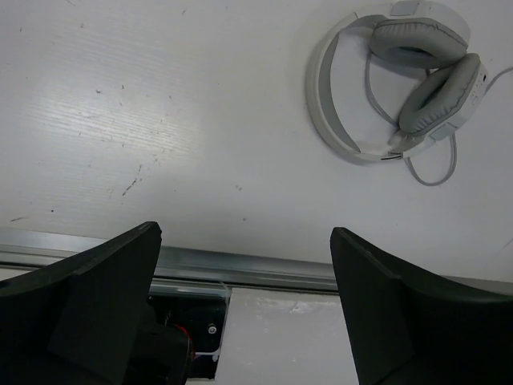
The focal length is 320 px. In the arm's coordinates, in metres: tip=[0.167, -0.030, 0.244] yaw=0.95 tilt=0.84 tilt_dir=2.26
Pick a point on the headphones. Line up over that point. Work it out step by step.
Headphones: pixel (418, 34)
Spot straight below the gripper: (197, 193)
Gap right in the image ≈ 0.230 m
Gap up in the image ≈ 0.179 m
Image right, in the arm's axes = (cos(yaw), sin(yaw)) = (cos(0.95), sin(0.95)) = (0.582, 0.813)
Image up, in the arm's axes = (-sin(yaw), cos(yaw)) = (-0.813, 0.582)
Move = gap right · image right + gap up · image up = 0.230 · (0.582, 0.813) + 0.179 · (-0.813, 0.582) = (-0.012, 0.291) m
Goal = tip + move = (0.167, -0.030) + (-0.012, 0.291) = (0.155, 0.261) m
Distance to move = √((-0.012)² + 0.291²) = 0.291 m
Already lined up (within 0.02 m)? 0.291 ≥ 0.02, so no
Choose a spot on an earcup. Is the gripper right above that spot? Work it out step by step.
Earcup: pixel (441, 95)
Spot straight below the gripper: (197, 193)
Gap right in the image ≈ 0.274 m
Gap up in the image ≈ 0.117 m
Image right, in the arm's axes = (cos(yaw), sin(yaw)) = (cos(0.95), sin(0.95)) = (0.582, 0.813)
Image up, in the arm's axes = (-sin(yaw), cos(yaw)) = (-0.813, 0.582)
Move = gap right · image right + gap up · image up = 0.274 · (0.582, 0.813) + 0.117 · (-0.813, 0.582) = (0.064, 0.291) m
Goal = tip + move = (0.167, -0.030) + (0.064, 0.291) = (0.231, 0.261) m
Distance to move = √(0.064² + 0.291²) = 0.298 m
Lined up (within 0.02 m)? 0.298 ≥ 0.02, so no
